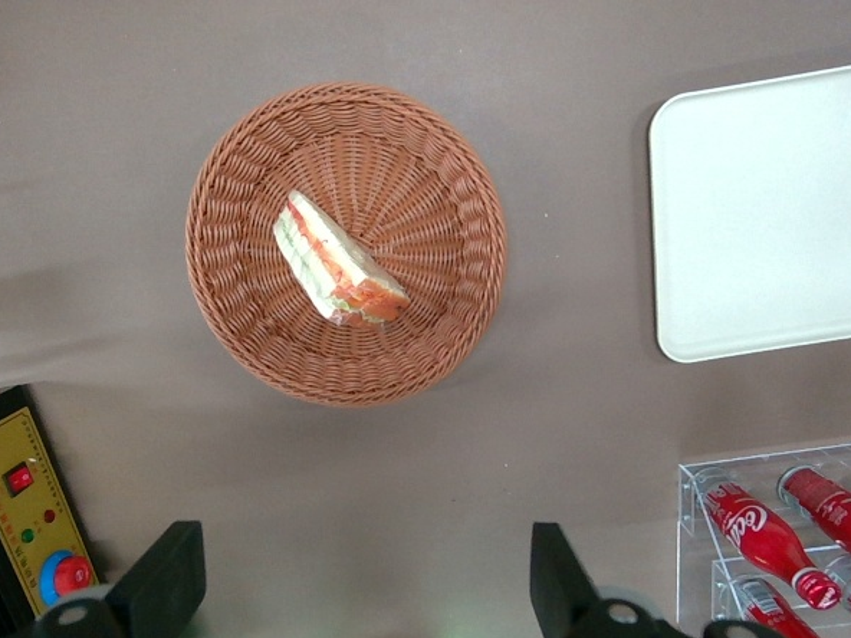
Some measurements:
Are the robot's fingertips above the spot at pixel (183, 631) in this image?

Yes.

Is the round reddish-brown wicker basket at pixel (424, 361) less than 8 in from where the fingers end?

No

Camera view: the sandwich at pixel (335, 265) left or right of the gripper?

My answer: left.

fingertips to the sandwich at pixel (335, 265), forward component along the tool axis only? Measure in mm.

305 mm in the pointing direction.

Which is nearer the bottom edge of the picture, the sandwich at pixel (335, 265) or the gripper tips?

The gripper tips are nearer the bottom of the picture than the sandwich at pixel (335, 265).

